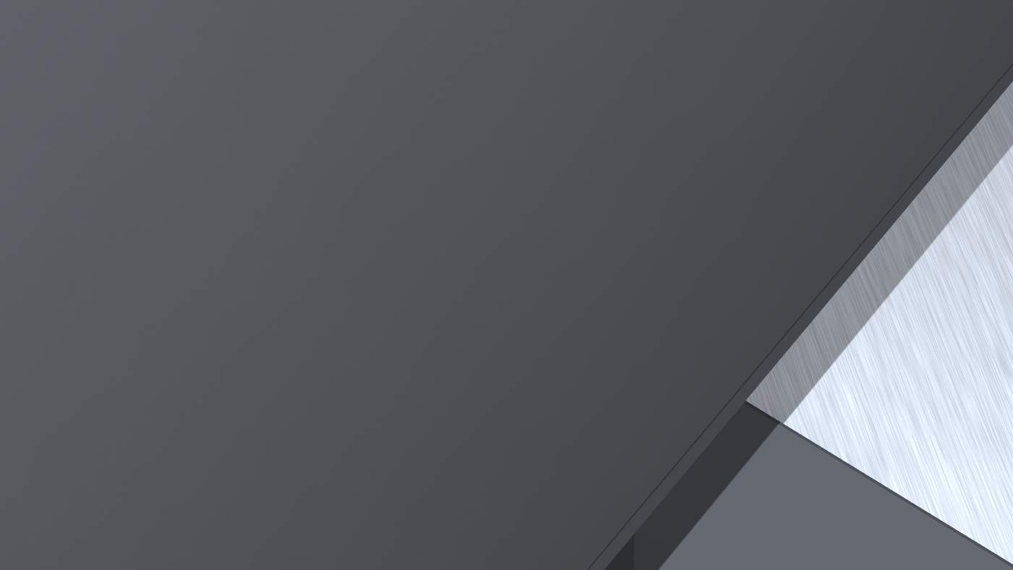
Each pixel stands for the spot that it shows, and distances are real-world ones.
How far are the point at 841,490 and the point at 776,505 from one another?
0.059 ft

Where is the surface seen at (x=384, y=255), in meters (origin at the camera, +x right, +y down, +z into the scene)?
(-0.018, -0.004, 0.377)

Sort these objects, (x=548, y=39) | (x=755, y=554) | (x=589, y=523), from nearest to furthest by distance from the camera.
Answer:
(x=548, y=39) < (x=589, y=523) < (x=755, y=554)

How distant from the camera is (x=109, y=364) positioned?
0.326 m

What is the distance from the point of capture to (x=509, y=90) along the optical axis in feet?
1.260

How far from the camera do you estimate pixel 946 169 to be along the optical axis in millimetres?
746

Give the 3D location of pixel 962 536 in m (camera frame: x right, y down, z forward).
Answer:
(0.120, 0.066, 0.665)

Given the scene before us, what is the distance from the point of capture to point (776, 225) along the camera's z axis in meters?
0.528

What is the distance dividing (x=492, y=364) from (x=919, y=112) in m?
0.176

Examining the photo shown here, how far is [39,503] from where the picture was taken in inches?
12.96

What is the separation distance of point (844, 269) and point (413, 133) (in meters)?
0.245

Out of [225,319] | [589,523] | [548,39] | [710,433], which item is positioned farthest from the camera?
[710,433]

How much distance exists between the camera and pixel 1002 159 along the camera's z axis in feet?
2.452

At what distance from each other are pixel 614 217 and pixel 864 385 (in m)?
0.271

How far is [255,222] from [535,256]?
97 millimetres

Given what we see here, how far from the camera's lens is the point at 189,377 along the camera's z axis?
346 mm

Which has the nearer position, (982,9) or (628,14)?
(628,14)

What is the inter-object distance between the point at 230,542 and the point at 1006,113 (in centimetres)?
42.9

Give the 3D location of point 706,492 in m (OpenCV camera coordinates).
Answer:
(0.053, 0.055, 0.674)

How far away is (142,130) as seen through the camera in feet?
0.995

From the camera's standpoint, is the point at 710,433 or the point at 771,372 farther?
the point at 771,372

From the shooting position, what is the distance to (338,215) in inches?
14.10

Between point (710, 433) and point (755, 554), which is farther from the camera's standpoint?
point (755, 554)
